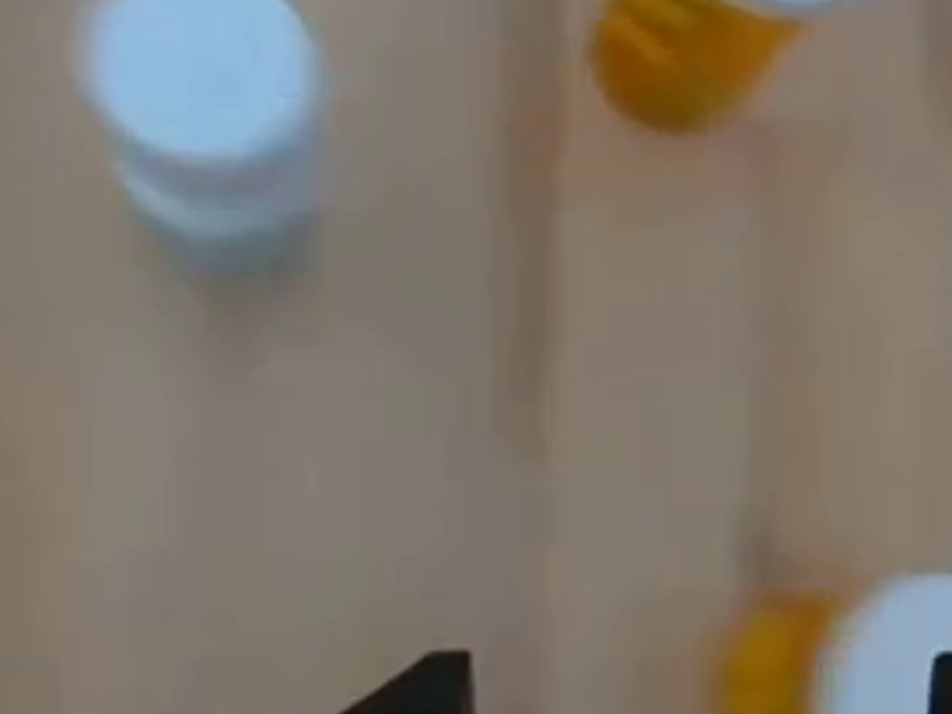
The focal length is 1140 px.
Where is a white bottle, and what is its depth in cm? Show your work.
Location: (204, 78)
Endpoints: (103, 117), (316, 117)
Apparent size = 316 - 103 = 213 px
Actual size ≈ 3.1 cm
Distance = focal length * actual size / apparent size = 1140 * 3.1 / 213 = 16.6 cm
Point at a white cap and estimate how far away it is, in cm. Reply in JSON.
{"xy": [929, 614], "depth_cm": 21.0}
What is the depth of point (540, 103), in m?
0.261
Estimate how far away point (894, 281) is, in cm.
28.2
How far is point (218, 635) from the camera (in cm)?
23.2
